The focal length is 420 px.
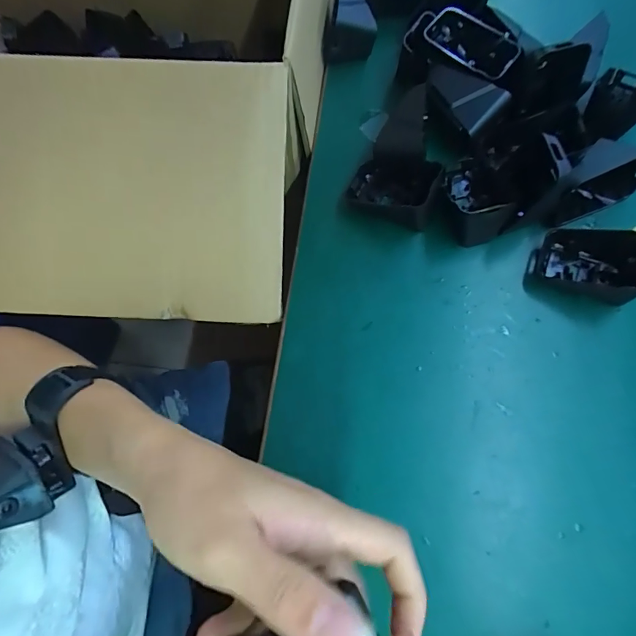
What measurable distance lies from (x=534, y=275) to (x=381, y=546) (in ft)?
0.74

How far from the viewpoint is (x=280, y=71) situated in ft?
0.90

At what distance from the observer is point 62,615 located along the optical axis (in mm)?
273

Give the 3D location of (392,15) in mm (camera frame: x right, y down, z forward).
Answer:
(69, -280, 385)

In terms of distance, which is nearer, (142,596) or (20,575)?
(20,575)

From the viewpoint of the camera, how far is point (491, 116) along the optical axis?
0.32 meters

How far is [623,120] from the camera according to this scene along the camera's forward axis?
0.31m

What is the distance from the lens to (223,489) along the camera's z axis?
0.18 m

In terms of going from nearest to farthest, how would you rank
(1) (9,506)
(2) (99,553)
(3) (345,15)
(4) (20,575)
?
1. (1) (9,506)
2. (4) (20,575)
3. (2) (99,553)
4. (3) (345,15)

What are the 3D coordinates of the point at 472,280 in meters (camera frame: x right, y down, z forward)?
(0.117, -0.028, 0.314)

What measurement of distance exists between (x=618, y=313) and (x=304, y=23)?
1.022ft

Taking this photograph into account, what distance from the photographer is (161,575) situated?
34.3 centimetres

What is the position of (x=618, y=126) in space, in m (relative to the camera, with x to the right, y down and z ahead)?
(0.226, -0.145, 0.314)

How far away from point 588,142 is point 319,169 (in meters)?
0.20

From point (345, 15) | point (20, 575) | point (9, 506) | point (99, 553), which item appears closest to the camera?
point (9, 506)

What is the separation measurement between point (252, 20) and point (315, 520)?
27.31 inches

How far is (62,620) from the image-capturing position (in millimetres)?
272

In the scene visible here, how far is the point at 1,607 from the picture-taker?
25.1cm

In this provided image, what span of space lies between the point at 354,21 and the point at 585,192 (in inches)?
9.38

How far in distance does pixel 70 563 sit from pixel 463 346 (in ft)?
1.02

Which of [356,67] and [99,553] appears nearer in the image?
[99,553]

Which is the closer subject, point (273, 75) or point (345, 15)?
point (273, 75)

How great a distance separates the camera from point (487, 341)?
0.30 m
